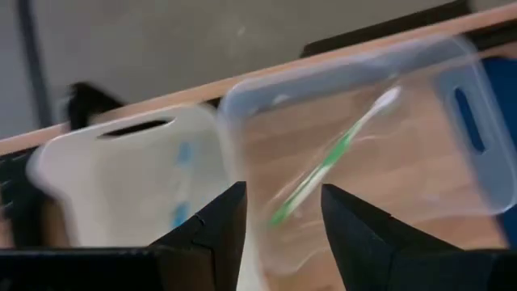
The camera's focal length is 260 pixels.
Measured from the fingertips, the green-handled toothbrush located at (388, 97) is 21.4 cm away.
